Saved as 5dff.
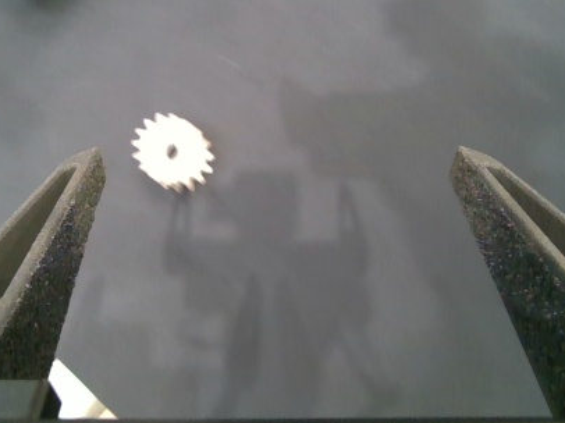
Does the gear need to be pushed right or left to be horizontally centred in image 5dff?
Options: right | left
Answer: right
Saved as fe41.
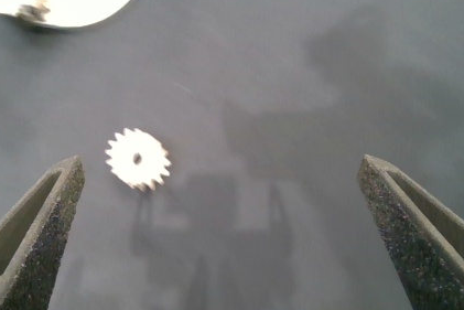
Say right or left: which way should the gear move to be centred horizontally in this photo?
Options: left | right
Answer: right
